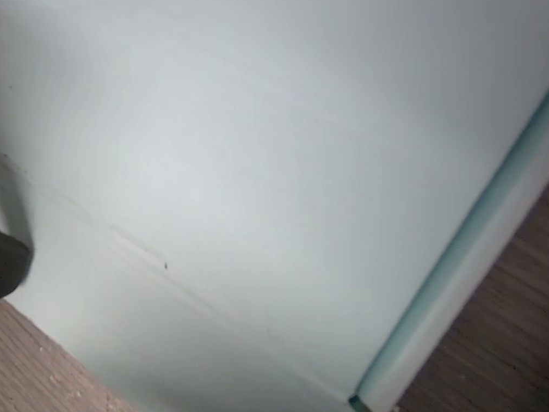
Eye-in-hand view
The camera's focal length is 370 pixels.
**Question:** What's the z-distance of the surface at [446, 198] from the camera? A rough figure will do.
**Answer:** The scene depth at the surface at [446, 198] is 92 millimetres.

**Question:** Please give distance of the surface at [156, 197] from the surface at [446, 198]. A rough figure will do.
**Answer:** The real-world distance between the surface at [156, 197] and the surface at [446, 198] is approximately 65 millimetres.

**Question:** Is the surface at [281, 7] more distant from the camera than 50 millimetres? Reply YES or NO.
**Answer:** YES

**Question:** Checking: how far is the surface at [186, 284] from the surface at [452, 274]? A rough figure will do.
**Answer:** Between the surface at [186, 284] and the surface at [452, 274], the distance is 58 millimetres.

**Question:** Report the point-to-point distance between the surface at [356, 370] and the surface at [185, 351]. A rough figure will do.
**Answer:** The distance of the surface at [356, 370] from the surface at [185, 351] is about 41 millimetres.

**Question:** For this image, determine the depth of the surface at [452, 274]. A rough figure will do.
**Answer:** Measured from the camera, the surface at [452, 274] is 90 millimetres away.

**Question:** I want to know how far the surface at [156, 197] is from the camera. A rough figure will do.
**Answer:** Looking through the camera, the surface at [156, 197] is about 94 millimetres away.

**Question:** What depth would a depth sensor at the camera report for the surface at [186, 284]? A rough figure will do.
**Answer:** Looking through the camera, the surface at [186, 284] is about 92 millimetres away.

